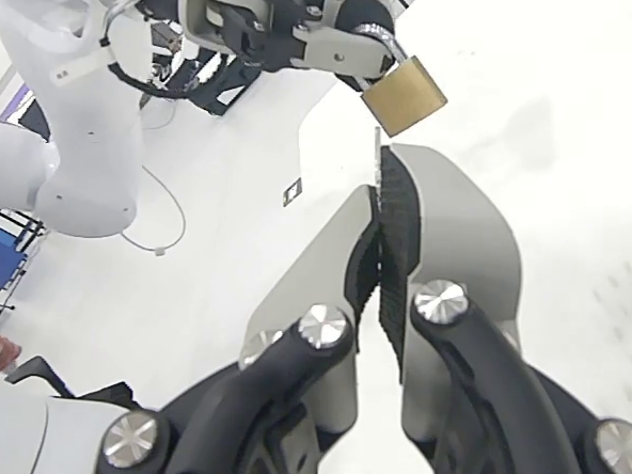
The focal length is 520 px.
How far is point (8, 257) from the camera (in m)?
4.708
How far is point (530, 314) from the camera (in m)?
0.278
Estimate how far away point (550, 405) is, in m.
0.072
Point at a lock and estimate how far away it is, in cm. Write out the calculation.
Pixel: (406, 94)
Edges: (374, 118), (431, 78)
Apparent size = sqrt((431 - 374)^2 + (118 - 78)^2) = 70 px
Physical size: about 3.8 cm
Distance = focal length * physical size / apparent size = 520 * 3.8 / 70 = 28.2 cm
